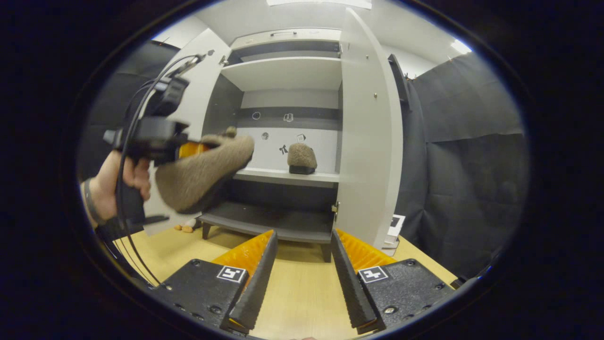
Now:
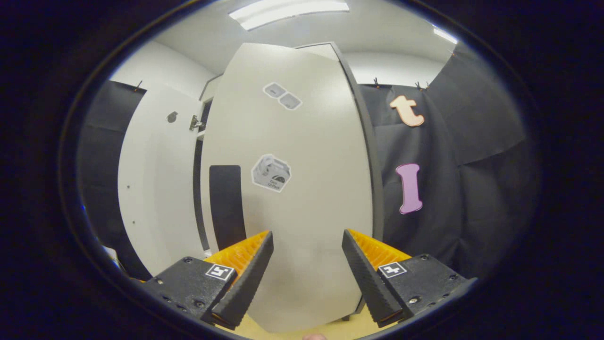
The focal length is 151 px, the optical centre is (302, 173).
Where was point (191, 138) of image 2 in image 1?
[217, 70]
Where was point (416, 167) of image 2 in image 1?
hidden
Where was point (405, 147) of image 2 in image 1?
hidden
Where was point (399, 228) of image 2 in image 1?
hidden
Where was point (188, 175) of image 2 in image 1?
[207, 95]
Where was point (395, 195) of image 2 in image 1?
hidden
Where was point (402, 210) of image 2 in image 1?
hidden
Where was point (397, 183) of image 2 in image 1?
hidden
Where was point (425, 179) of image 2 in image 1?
hidden
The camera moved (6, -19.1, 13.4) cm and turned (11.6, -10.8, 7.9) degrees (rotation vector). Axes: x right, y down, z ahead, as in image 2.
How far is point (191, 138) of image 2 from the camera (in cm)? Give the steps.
In image 1: (217, 70)
Lens distortion: too large to triangulate
Depth ≈ 38.2 cm
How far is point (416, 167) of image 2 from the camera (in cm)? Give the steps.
In image 1: hidden, so can't triangulate
Depth ≈ 65.4 cm
